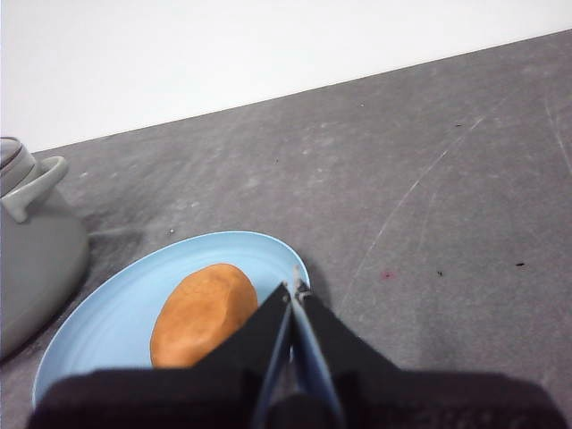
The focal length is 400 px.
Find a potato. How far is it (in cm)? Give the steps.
Pixel: (213, 301)
Edges: (150, 353), (245, 276)
Apparent size = sqrt((245 - 150)^2 + (353 - 276)^2) = 122 px
True size: about 7.6 cm
Distance from the camera = focal length * true size / apparent size = 400 * 7.6 / 122 = 24.9 cm
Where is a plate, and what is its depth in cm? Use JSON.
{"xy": [105, 334], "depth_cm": 31.7}
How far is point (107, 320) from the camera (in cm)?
32.7
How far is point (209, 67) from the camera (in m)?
0.771
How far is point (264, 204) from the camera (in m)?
0.442
